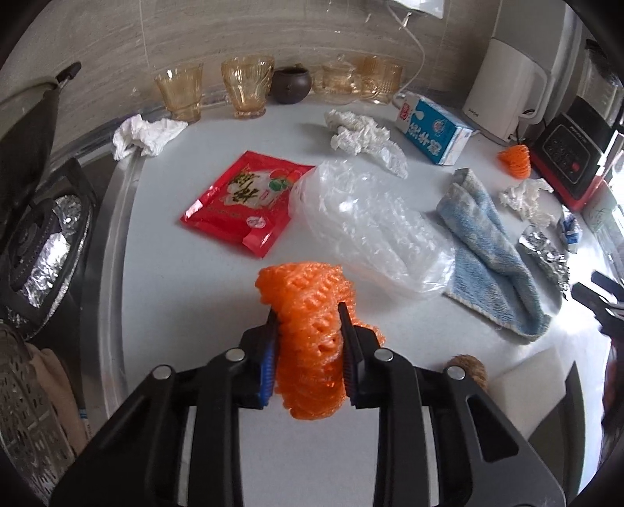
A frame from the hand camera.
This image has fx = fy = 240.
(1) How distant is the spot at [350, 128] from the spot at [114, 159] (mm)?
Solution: ~310 mm
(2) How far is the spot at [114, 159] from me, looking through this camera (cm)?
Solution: The camera is 22.5 cm from the spot at [114, 159].
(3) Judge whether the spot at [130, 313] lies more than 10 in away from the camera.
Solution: No.
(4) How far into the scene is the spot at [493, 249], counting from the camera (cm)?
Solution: Estimated at 18.2 cm.
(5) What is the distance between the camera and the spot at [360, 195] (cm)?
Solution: It's roughly 18.0 cm from the lens.
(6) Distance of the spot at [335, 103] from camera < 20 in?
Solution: Yes.
